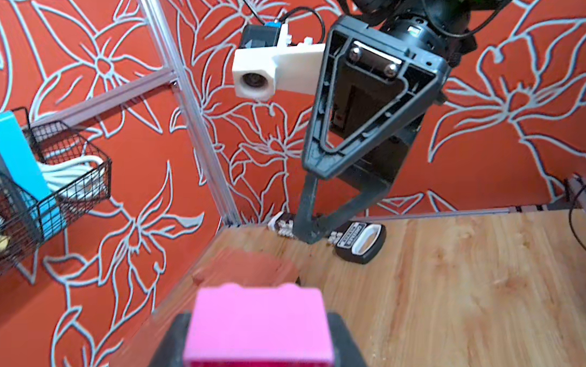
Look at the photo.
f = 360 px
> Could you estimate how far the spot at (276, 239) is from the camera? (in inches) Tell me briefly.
The spot at (276, 239) appears at a camera distance of 32.1 in.
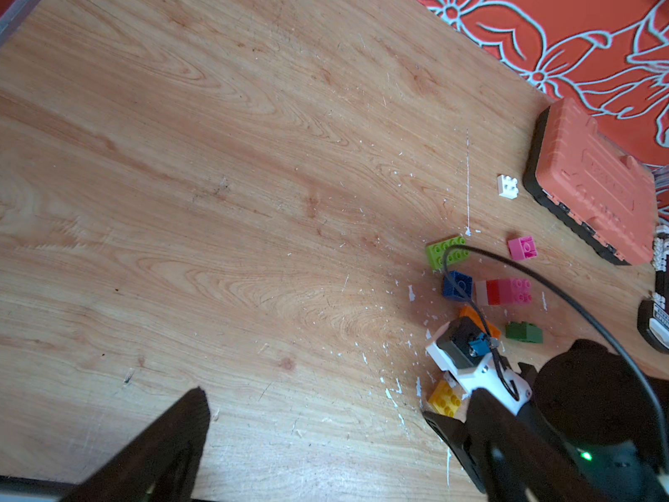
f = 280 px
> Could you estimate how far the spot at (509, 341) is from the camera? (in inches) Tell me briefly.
The spot at (509, 341) appears at a camera distance of 16.0 in.
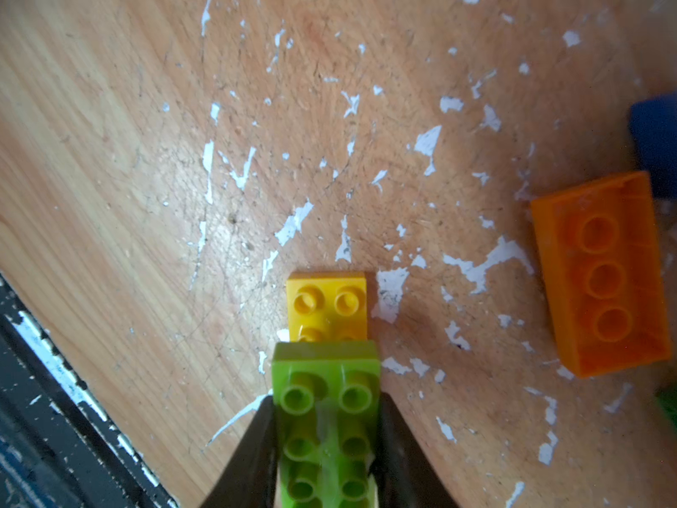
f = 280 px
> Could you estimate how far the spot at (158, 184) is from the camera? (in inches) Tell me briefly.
The spot at (158, 184) appears at a camera distance of 4.5 in.
